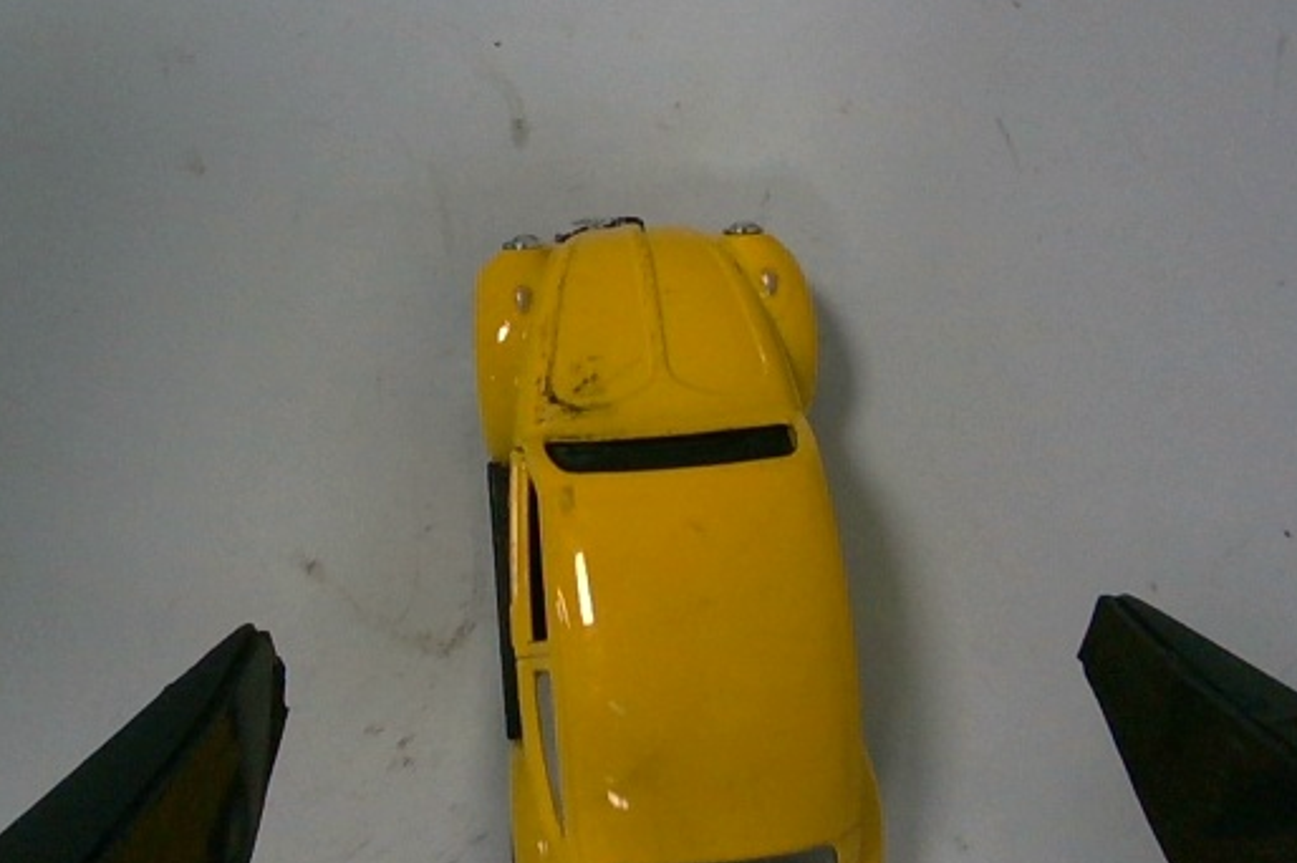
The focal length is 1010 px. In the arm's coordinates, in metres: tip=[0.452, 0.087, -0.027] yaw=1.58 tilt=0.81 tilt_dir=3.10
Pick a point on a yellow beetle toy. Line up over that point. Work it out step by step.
Yellow beetle toy: pixel (672, 627)
Where the gripper would land: (624, 639)
Gap right in the picture ≈ 0.005 m
Gap up in the picture ≈ 0.001 m
Picture right, in the arm's axes = (cos(yaw), sin(yaw)) = (cos(1.58), sin(1.58)) = (-0.009, 1.000)
Picture up, in the arm's axes = (-sin(yaw), cos(yaw)) = (-1.000, -0.009)
Move = gap right × picture right + gap up × picture up = 0.005 × (-0.009, 1.000) + 0.001 × (-1.000, -0.009) = (-0.001, 0.005) m
Target = tip + move = (0.452, 0.087) + (-0.001, 0.005) = (0.451, 0.092) m
Distance to move = √((-0.001)² + 0.005²) = 0.005 m
Already lined up (within 0.02 m)? 0.005 < 0.02, so yes
